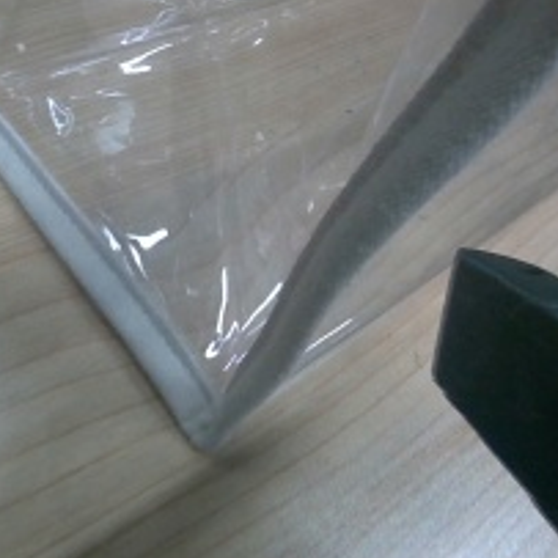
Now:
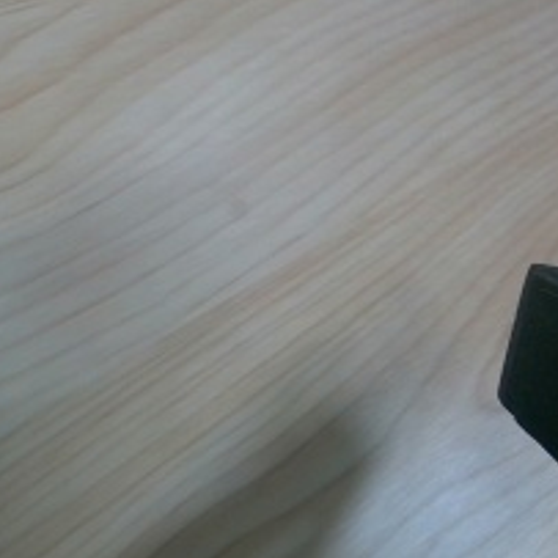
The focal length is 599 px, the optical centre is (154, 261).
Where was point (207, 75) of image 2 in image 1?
hidden
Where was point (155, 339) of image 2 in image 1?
[363, 490]
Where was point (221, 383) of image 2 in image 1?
[427, 534]
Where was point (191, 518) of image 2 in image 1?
out of view
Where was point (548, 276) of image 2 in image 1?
on the gripper
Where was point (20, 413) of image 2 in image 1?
out of view
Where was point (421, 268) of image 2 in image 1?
out of view
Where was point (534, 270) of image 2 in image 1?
on the gripper
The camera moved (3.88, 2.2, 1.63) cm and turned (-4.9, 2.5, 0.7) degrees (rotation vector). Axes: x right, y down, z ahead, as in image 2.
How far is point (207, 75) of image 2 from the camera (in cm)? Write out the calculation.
Match in image 1: hidden, so can't triangulate
Estimated depth ~ 14.5 cm
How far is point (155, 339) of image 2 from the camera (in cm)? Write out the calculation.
Match in image 1: (363, 490)
Lens distortion: small
Corrected for the turn = (363, 490) rotated by (4.9, -2.5, -0.7) degrees = (331, 428)
Shift in x = 331 - 155 = 176 px
Pixels from centre = 331 - 154 = 177 px
Depth = (focal length * move right - pixels from centre * move ahead) / shift = (599 * 3.88 - 177 * 1.63) / 176 = (2324.12 - 288.51) / 176 = 2035.61 / 176 = 11.6 cm
